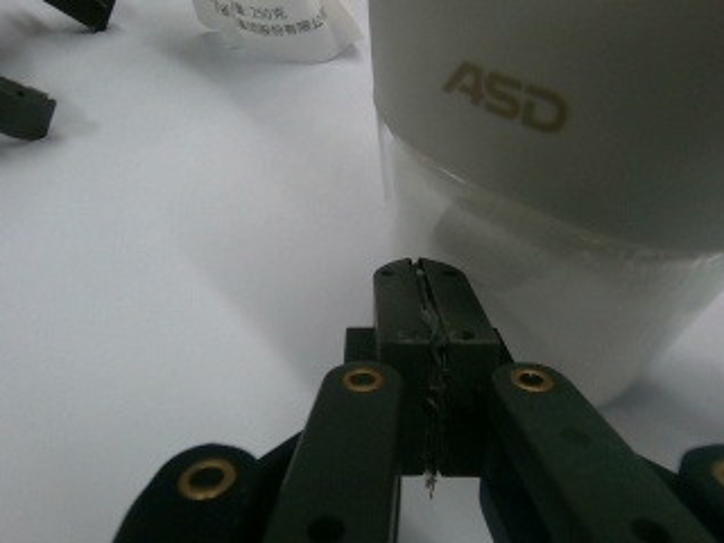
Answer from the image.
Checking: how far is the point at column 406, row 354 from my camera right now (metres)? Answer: 0.079 m
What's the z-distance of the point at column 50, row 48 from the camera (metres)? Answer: 0.254 m
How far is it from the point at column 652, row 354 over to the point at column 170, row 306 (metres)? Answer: 0.139 m
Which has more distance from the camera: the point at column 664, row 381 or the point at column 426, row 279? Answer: the point at column 664, row 381
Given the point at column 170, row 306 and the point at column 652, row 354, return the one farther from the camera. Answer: the point at column 170, row 306
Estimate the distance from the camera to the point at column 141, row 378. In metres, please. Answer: 0.141 m
